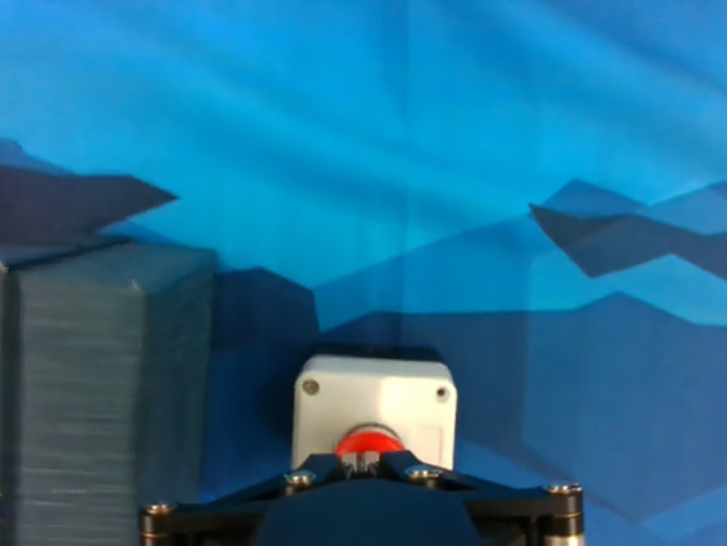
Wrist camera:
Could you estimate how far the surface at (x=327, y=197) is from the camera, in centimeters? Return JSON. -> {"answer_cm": 34}
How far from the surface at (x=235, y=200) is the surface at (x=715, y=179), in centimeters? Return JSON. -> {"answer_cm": 25}
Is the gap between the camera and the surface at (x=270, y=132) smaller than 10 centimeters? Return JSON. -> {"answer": false}
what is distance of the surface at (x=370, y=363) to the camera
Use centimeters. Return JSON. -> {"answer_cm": 31}
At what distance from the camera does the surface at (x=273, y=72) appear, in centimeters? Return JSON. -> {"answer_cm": 33}
